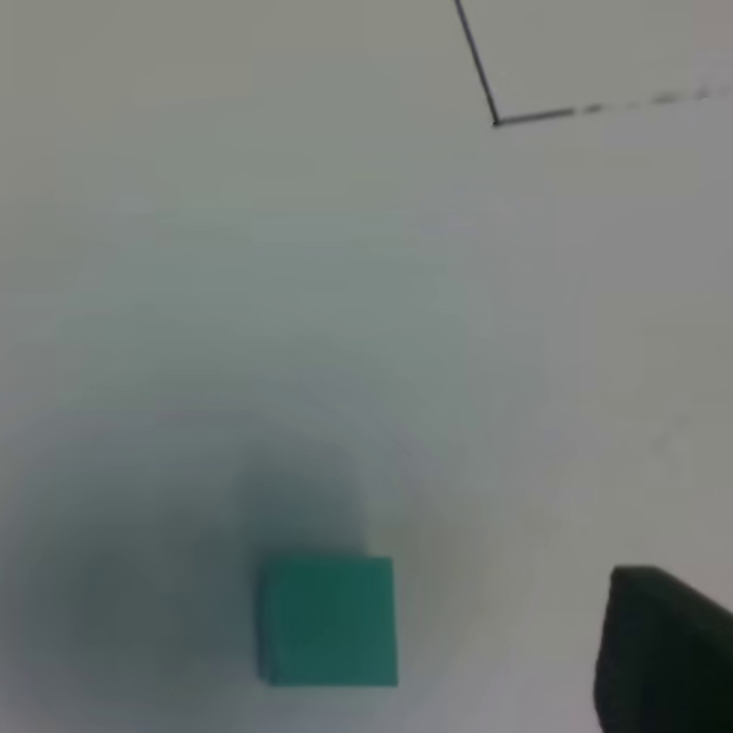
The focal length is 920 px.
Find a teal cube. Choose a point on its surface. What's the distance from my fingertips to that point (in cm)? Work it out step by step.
Where the fingertips would meet: at (285, 598), depth ≈ 12.4 cm
Teal cube: at (324, 607), depth ≈ 28.9 cm
Ahead = object depth - fingertip depth = 28.9 - 12.4 = 16.5 cm
Right of the fingertips ≈ 1.7 cm
Down from the fingertips ≈ 4.3 cm
Distance = √(ahead² + right² + down²) = √(16.5² + 1.7² + 4.3²) = 17.1 cm
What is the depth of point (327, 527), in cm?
33.8
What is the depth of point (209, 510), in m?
0.337
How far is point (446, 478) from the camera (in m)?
0.347
